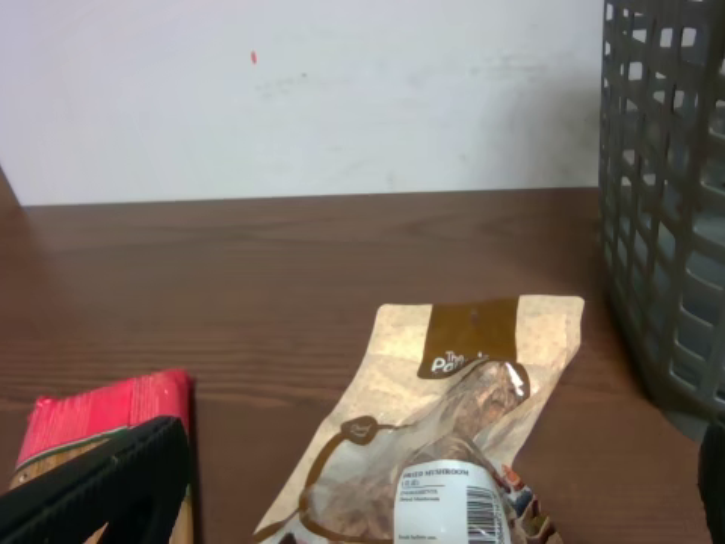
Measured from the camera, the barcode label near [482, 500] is 21 cm away.
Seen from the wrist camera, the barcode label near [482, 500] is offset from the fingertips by 3 cm to the right.
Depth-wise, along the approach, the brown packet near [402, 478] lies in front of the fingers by 9 cm.
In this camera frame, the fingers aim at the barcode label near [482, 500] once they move down.
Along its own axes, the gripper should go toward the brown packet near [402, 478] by 1 cm to the left and 11 cm down.
